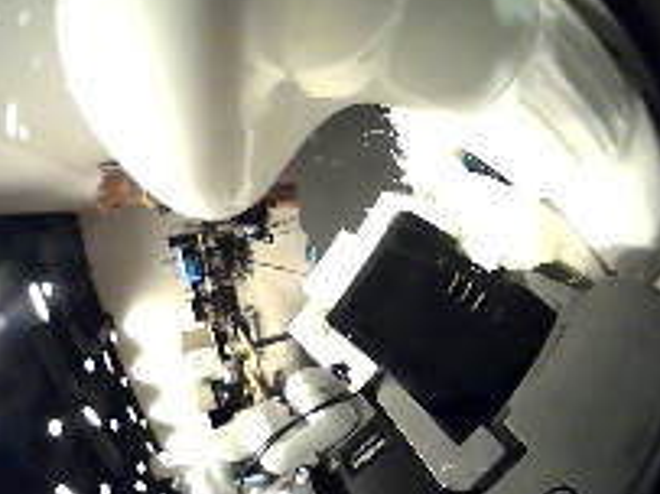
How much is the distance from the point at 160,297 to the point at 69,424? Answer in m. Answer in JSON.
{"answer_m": 3.32}

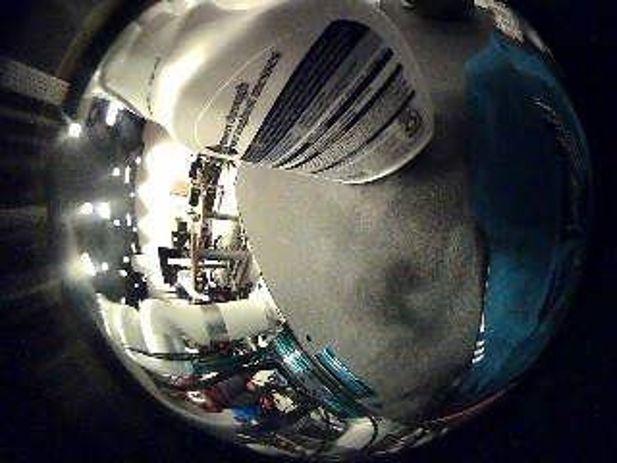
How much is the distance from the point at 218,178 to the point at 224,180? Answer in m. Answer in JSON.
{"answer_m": 0.84}

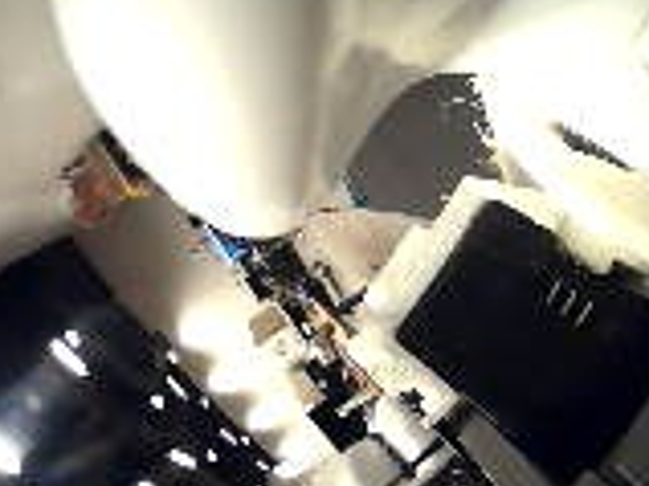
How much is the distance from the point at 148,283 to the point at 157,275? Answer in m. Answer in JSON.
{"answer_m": 0.24}

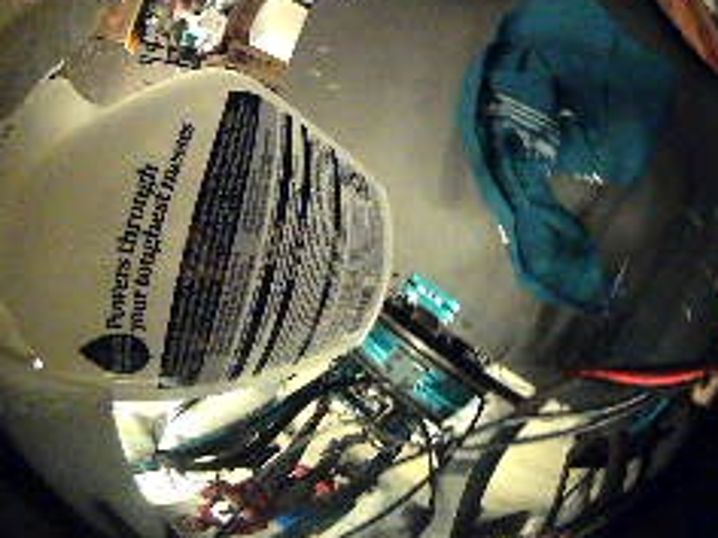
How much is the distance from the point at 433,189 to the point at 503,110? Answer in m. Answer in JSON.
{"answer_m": 0.15}

